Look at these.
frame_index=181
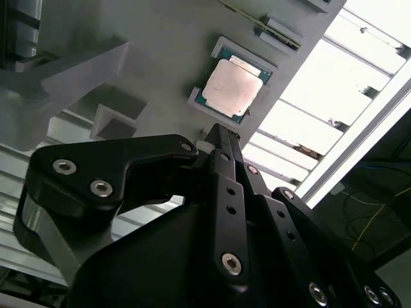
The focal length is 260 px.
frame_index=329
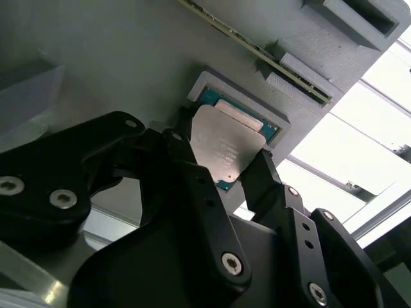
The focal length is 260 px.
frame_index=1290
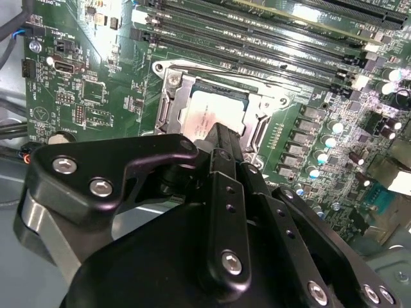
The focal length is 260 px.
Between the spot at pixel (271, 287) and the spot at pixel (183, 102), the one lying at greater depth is the spot at pixel (183, 102).
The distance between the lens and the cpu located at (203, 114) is 0.19 m.
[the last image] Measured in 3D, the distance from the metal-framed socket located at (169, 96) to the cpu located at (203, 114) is 0.03 m.
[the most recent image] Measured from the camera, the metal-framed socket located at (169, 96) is 0.19 m away.
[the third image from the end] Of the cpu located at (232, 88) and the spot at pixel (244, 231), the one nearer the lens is the spot at pixel (244, 231).
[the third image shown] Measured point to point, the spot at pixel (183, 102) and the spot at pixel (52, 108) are 0.11 m apart.
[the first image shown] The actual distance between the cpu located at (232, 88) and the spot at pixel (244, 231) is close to 0.16 m.
